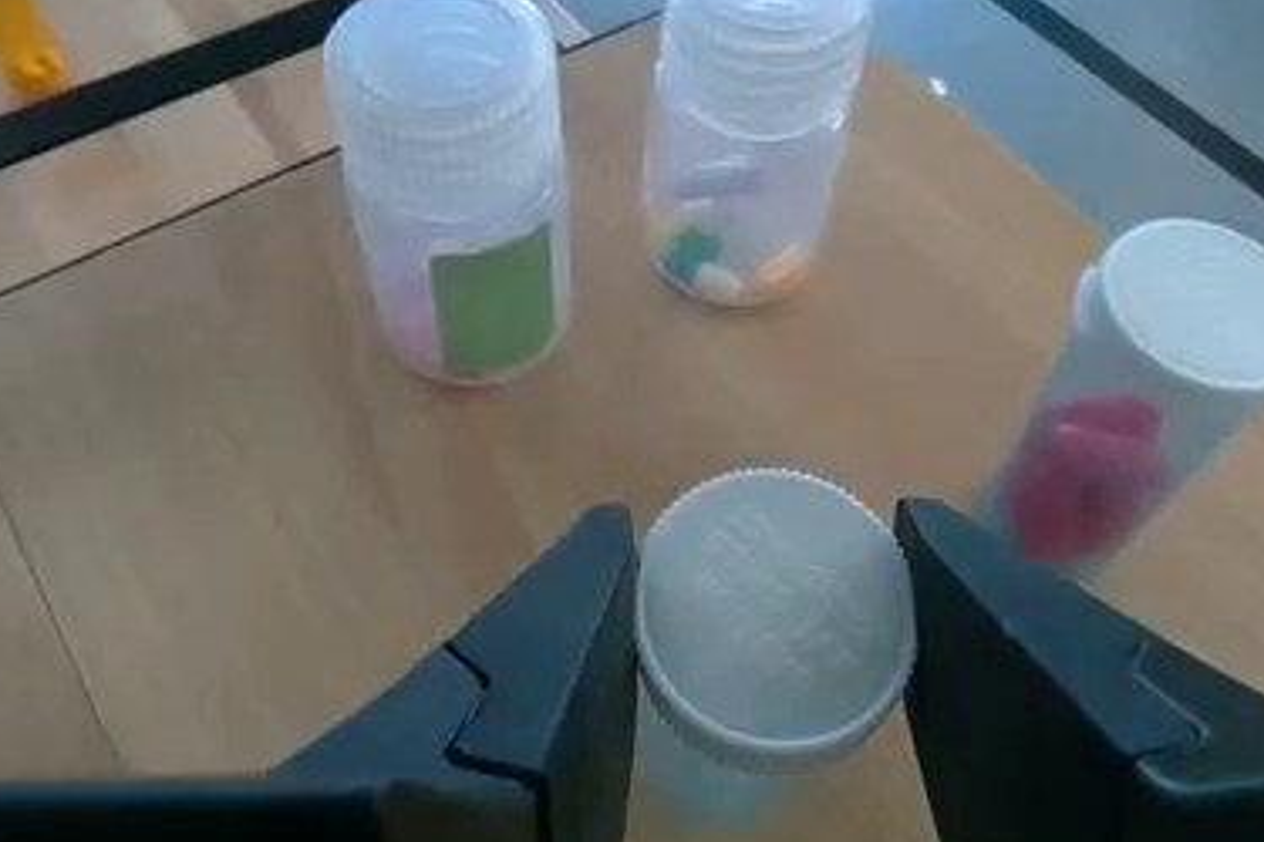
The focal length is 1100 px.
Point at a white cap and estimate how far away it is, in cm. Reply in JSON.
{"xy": [770, 618], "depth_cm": 9.6}
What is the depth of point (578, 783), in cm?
6.8
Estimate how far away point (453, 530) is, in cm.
17.5
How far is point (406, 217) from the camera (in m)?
0.158
